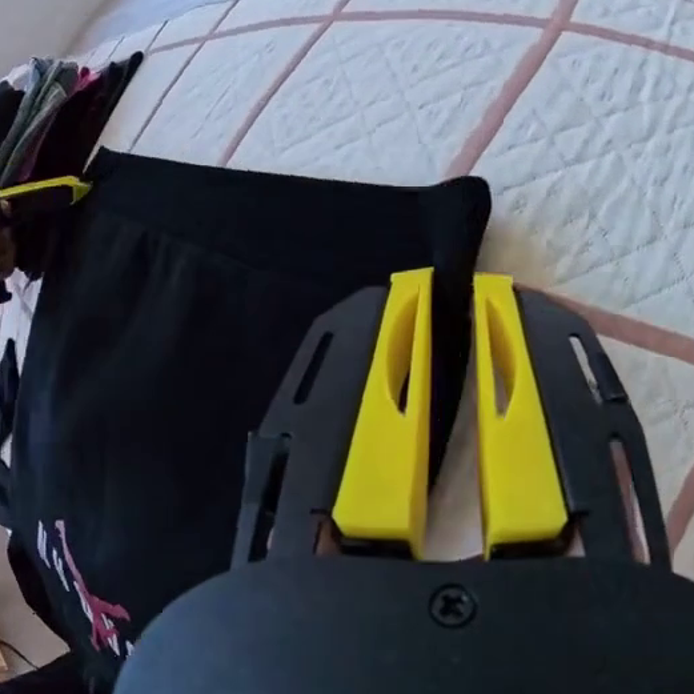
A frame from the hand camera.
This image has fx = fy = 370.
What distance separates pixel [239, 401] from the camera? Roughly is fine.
about 22 centimetres

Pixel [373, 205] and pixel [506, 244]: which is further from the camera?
pixel [373, 205]

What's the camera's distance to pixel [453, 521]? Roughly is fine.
about 15 centimetres

